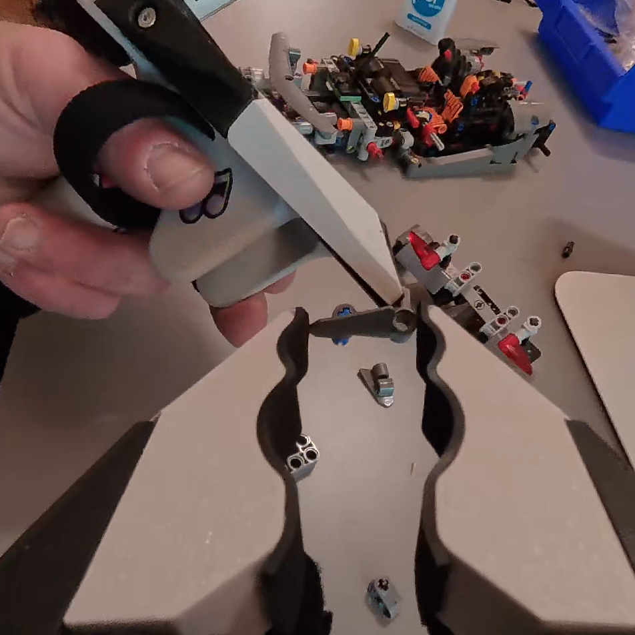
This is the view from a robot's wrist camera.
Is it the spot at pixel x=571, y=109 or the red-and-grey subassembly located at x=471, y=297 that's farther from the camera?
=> It's the spot at pixel x=571, y=109.
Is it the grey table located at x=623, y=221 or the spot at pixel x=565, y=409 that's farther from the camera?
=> It's the grey table located at x=623, y=221.
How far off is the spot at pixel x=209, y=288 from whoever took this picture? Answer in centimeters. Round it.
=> 20 centimeters from the camera.
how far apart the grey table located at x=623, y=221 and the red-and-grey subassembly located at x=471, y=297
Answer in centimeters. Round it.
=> Around 21 centimeters.
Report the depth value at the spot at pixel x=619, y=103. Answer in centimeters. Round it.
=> 49 centimeters.
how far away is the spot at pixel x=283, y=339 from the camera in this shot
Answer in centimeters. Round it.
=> 12 centimeters.
